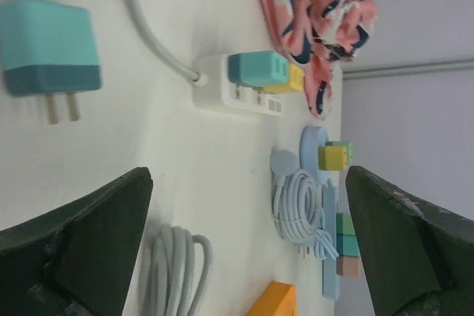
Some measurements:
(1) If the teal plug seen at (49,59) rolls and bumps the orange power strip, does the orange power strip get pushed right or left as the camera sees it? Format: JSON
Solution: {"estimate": "right"}
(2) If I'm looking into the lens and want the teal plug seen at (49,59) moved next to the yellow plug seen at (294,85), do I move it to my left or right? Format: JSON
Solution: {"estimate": "left"}
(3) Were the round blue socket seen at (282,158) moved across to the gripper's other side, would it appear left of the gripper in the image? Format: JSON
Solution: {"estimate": "yes"}
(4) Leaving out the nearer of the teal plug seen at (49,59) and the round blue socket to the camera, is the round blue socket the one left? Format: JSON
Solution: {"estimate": "yes"}
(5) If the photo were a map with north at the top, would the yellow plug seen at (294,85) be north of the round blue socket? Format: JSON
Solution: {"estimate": "yes"}
